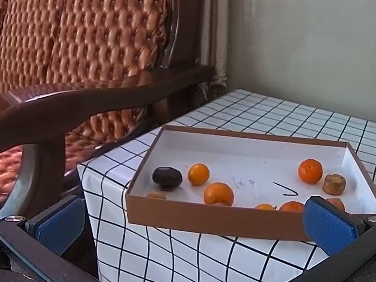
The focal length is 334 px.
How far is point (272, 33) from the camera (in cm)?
89.5
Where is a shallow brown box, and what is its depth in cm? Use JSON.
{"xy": [209, 218], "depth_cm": 38.8}
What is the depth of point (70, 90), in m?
0.547
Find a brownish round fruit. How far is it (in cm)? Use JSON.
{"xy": [335, 184], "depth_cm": 46.1}
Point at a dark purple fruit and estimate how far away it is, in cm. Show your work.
Position in the image: (167, 177)
Edges: (152, 178), (182, 178)
Apparent size = 182 - 152 = 30 px
Physical size ~ 4.2 cm
Depth = focal length * physical size / apparent size = 334 * 4.2 / 30 = 46.8 cm
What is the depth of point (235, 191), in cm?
47.7
